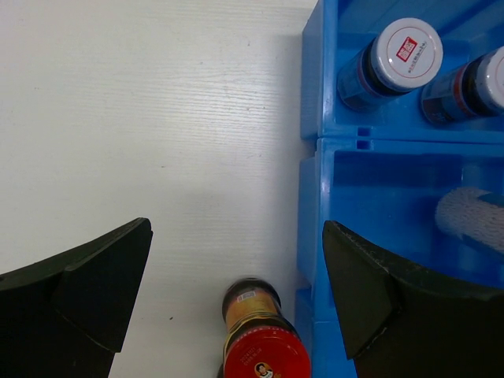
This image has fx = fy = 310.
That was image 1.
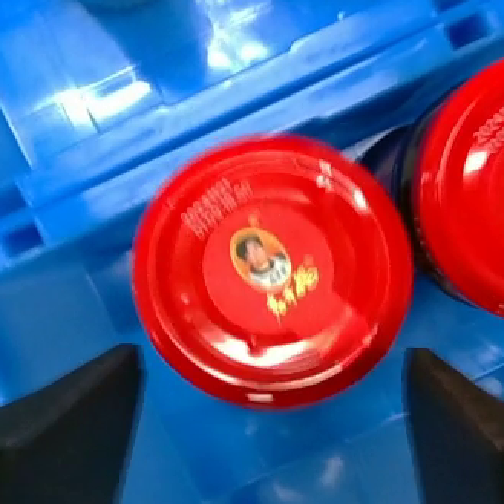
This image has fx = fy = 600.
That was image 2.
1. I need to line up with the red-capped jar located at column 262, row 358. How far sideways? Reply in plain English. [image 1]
1.8 cm right or so.
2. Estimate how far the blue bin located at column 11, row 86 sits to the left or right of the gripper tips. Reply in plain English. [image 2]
About 11.9 cm left.
